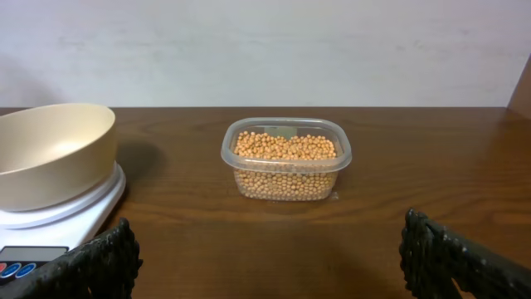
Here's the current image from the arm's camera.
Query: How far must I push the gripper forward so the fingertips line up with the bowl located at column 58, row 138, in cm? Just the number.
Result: 27.1
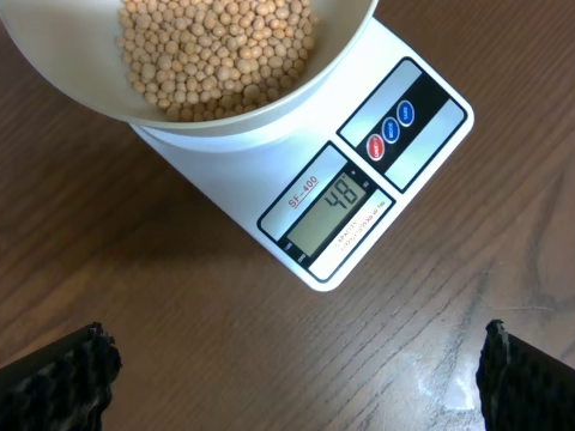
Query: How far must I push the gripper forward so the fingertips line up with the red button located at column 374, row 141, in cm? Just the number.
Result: 16.7
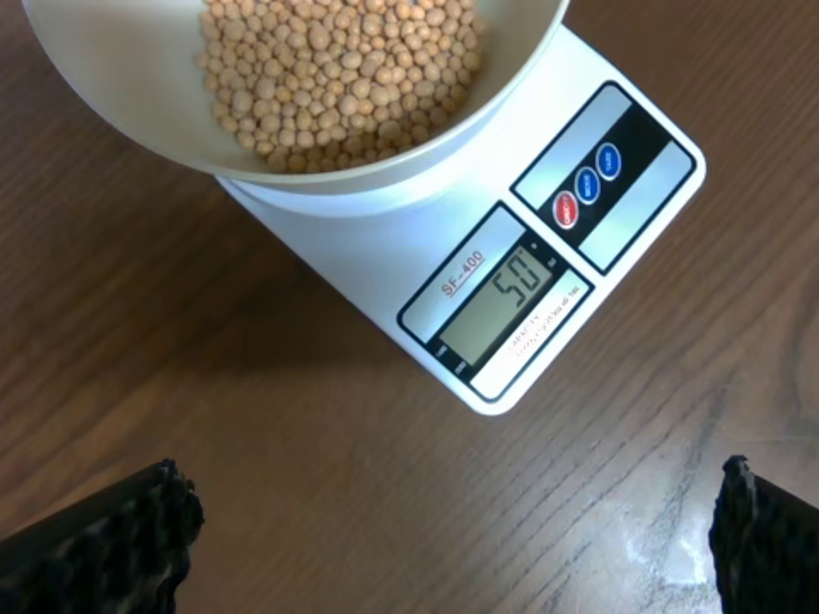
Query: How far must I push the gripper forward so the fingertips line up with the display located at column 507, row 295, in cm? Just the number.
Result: 14.5
